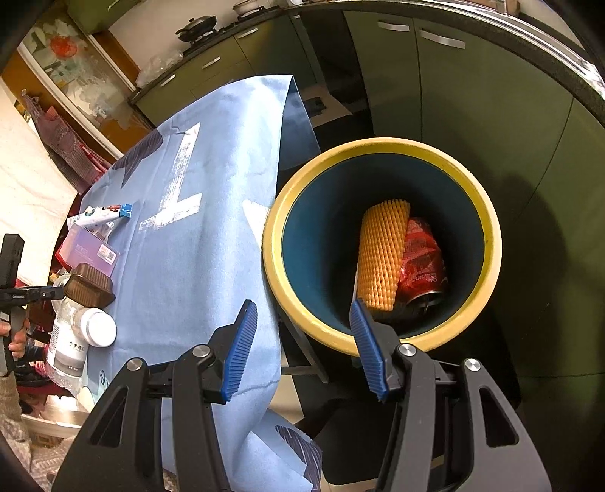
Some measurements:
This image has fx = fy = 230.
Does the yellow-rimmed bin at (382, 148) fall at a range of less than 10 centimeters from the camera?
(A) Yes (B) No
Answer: (B)
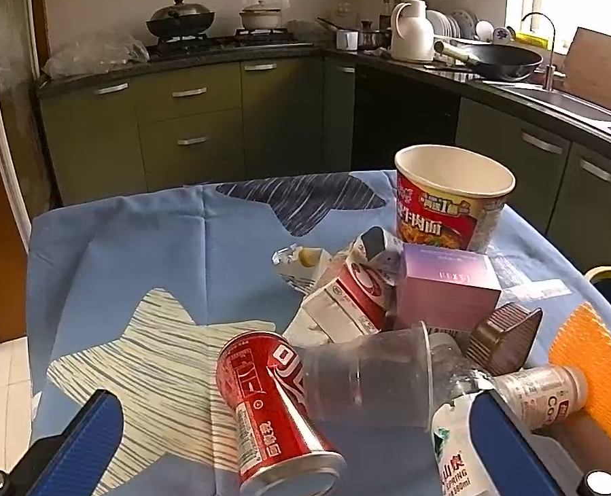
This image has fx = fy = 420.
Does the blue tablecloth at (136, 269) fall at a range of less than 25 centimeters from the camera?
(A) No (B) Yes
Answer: (A)
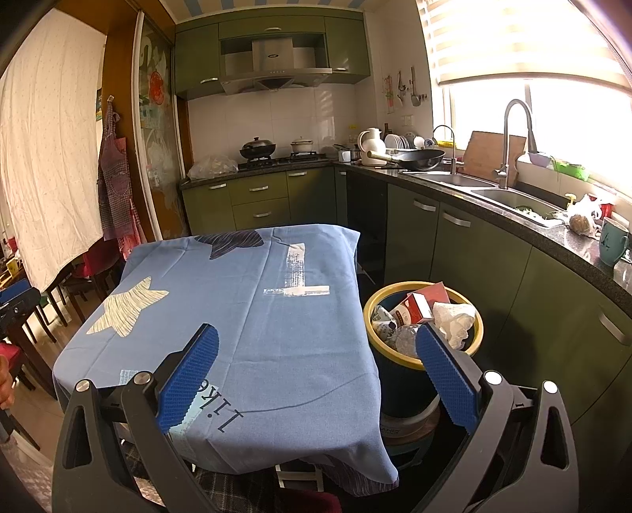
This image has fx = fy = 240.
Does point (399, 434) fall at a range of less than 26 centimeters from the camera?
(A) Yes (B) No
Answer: (B)
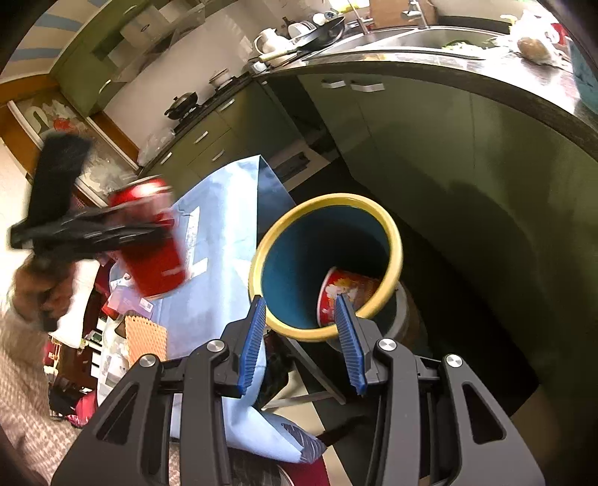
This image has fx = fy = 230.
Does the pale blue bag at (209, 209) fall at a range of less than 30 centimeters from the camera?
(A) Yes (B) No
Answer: (B)
